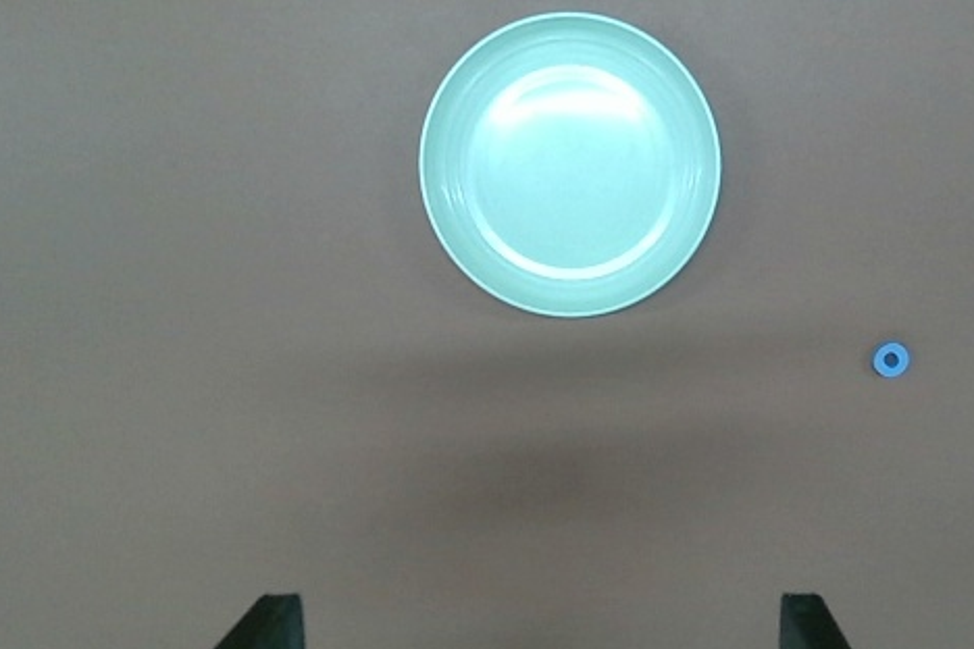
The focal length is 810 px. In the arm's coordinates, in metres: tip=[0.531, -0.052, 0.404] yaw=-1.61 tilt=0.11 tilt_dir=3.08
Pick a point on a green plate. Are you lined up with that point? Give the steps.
Green plate: at (571, 167)
Spot straight below the gripper: (581, 283)
Offset right in the image ≈ -0.005 m
Offset up in the image ≈ 0.078 m
Image right, in the arm's axes = (cos(yaw), sin(yaw)) = (cos(-1.61), sin(-1.61)) = (-0.039, -0.999)
Image up, in the arm's axes = (-sin(yaw), cos(yaw)) = (0.999, -0.039)
Move = offset right × image right + offset up × image up = -0.005 × (-0.039, -0.999) + 0.078 × (0.999, -0.039) = (0.078, 0.002) m
Target = tip + move = (0.531, -0.052) + (0.078, 0.002) = (0.609, -0.050) m
Distance to move = √(0.078² + 0.002²) = 0.078 m
Lined up (within 0.02 m)? 0.078 ≥ 0.02, so no
